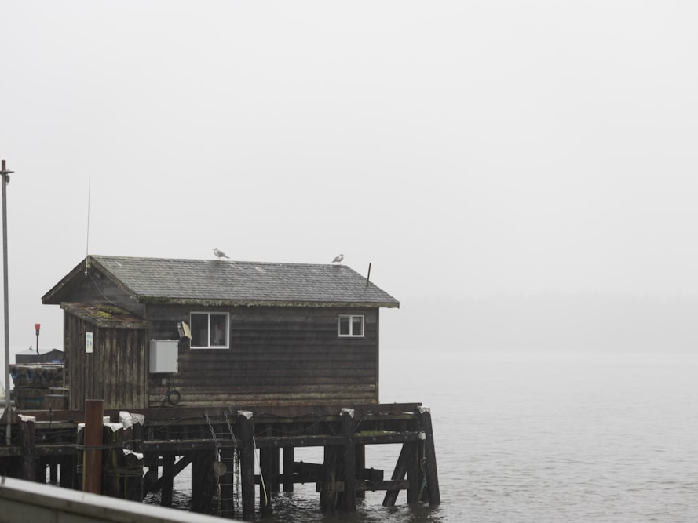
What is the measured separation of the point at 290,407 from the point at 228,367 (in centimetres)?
207

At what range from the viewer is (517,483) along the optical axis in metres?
45.3

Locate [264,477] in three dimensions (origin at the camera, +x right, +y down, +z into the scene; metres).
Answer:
(-2.53, 6.47, 30.21)

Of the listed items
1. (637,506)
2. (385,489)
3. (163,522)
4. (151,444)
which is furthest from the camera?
(637,506)

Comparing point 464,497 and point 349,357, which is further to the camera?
point 464,497

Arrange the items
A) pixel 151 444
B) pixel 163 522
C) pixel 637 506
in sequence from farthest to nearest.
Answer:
pixel 637 506 > pixel 151 444 > pixel 163 522

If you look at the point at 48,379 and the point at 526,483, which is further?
the point at 526,483

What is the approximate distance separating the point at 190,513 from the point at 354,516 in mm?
24612

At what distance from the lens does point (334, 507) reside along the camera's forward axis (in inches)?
1151

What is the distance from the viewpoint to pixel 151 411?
83.2ft

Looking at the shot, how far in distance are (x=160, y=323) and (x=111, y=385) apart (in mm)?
2100

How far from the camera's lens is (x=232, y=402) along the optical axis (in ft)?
91.3

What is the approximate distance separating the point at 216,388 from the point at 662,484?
26.7m

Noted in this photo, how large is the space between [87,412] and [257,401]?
10.6m

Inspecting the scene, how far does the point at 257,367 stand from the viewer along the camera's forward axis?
28413mm

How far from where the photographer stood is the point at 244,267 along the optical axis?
1217 inches

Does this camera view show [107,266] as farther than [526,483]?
No

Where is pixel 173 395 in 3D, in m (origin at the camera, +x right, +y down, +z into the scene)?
(-4.66, 3.57, 26.91)

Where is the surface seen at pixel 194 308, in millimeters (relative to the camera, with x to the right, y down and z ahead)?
(-4238, 1292, 27704)

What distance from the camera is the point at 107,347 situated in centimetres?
2634

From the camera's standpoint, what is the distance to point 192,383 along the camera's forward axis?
27329mm

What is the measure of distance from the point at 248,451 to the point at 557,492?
794 inches

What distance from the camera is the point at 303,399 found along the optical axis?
29.0 metres
